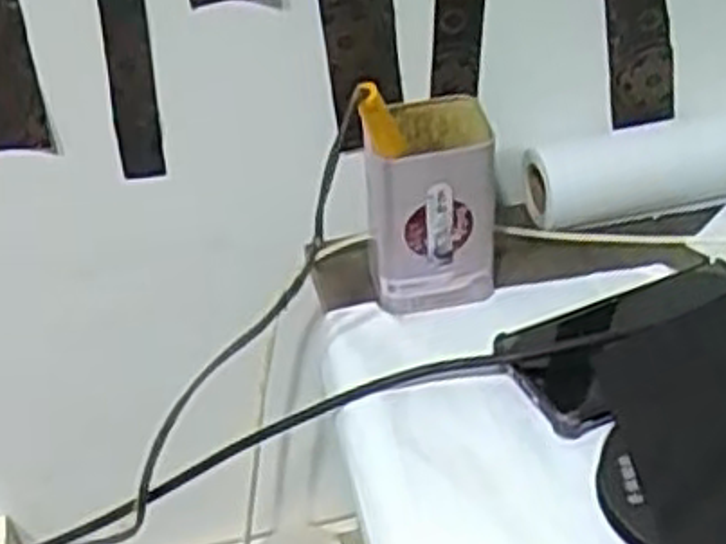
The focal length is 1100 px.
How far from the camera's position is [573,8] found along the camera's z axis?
27.31 inches

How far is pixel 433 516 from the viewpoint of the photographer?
1.846 feet

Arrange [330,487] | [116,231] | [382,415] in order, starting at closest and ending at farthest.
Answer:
[382,415], [116,231], [330,487]

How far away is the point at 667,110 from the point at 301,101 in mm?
258

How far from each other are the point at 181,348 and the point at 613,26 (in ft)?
1.220

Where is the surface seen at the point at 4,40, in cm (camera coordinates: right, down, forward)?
(-20.5, -13.3, 63.6)

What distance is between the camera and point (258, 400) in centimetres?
77.5

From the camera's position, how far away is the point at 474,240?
0.648 m

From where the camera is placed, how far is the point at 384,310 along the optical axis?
2.208ft

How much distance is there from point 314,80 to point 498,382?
0.224 meters

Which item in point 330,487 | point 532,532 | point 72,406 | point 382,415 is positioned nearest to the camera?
point 532,532

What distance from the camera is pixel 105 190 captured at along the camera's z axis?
712 millimetres

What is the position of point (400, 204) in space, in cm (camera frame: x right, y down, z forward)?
(2.2, -3.9, 63.3)

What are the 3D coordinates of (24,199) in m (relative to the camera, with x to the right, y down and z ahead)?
(-0.211, -0.046, 0.700)

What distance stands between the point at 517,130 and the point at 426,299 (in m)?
0.151

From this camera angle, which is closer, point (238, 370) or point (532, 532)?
point (532, 532)

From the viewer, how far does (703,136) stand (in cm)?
73.6

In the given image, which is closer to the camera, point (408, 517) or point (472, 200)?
point (408, 517)

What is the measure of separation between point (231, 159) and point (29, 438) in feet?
0.869

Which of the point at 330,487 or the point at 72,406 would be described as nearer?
the point at 72,406

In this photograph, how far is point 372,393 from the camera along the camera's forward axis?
62.5 centimetres

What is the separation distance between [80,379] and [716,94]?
487 mm

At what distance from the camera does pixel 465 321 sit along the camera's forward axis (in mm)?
679
